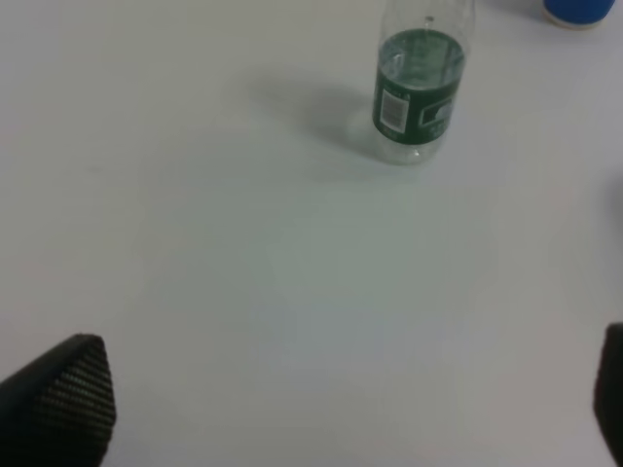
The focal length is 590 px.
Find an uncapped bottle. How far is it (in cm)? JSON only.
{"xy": [420, 98], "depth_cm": 38.6}
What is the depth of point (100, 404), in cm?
9.0
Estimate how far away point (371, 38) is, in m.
0.526
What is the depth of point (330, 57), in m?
0.509
